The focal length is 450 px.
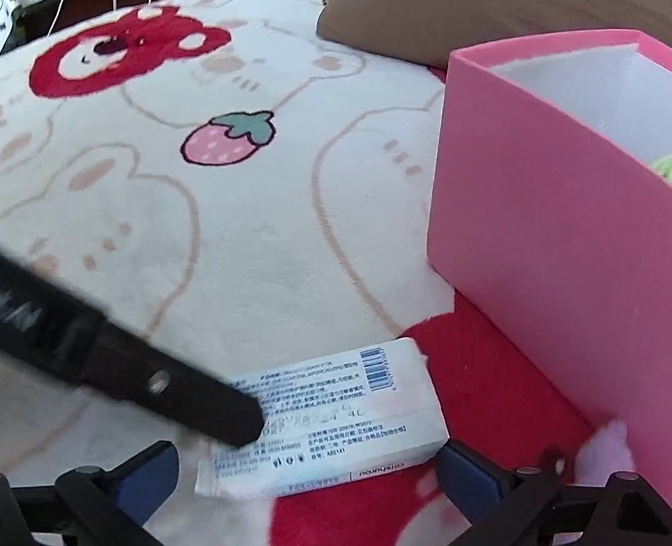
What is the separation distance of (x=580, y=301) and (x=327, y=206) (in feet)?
0.48

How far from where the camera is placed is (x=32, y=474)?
13.7 centimetres

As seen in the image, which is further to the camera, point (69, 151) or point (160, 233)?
point (69, 151)

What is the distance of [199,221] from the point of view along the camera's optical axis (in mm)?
240

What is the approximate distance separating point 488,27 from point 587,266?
0.27 metres

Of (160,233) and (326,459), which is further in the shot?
(160,233)

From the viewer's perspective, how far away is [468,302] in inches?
8.14

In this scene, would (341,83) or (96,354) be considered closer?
(96,354)

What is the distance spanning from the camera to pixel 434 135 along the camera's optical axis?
0.993ft

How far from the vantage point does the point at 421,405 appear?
12.9cm

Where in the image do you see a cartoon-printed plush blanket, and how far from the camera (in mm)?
(187,241), 229 mm

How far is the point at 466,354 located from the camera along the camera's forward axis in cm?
18.6

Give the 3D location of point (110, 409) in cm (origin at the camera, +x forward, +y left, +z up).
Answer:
(16.1, 9.2, -5.3)

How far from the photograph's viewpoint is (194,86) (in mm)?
354

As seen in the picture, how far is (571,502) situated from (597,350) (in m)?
0.09

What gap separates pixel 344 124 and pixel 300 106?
4.3 cm

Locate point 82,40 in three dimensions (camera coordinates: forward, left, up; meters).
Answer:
(0.445, 0.302, 0.306)

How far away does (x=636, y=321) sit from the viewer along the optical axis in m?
0.12
